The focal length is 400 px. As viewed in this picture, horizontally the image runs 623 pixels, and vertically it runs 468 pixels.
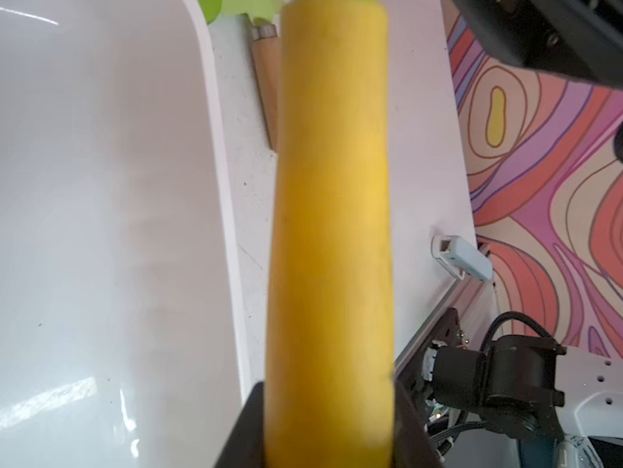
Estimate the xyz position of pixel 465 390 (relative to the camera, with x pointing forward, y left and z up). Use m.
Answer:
(0.439, -0.163, -0.151)

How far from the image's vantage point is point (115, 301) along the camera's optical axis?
213mm

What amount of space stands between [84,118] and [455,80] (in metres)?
0.591

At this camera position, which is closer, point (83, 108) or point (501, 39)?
point (501, 39)

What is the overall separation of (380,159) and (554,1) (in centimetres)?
8.5

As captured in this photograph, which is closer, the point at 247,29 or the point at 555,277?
the point at 247,29

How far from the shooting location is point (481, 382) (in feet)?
1.420

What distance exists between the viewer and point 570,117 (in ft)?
1.814

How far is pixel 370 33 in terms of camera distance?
0.064 m

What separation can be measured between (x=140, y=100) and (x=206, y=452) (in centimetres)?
16.6

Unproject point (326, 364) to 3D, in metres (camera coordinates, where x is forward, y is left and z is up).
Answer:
(0.066, -0.003, -0.019)

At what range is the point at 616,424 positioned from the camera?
1.199ft

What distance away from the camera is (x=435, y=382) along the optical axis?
18.20 inches

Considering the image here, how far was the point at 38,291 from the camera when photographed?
0.615ft

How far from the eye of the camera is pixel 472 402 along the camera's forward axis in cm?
43.6

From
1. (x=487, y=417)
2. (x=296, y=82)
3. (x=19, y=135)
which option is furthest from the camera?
(x=487, y=417)

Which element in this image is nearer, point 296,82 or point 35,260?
point 296,82

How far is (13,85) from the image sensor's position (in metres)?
0.175

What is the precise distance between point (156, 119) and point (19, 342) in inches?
4.30

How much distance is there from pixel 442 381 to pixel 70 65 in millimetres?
436

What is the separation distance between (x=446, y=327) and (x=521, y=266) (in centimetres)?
23.9

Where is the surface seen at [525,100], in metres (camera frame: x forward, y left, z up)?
(0.580, -0.327, 0.191)

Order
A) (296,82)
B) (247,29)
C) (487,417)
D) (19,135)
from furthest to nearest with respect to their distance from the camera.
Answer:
(487,417) → (247,29) → (19,135) → (296,82)
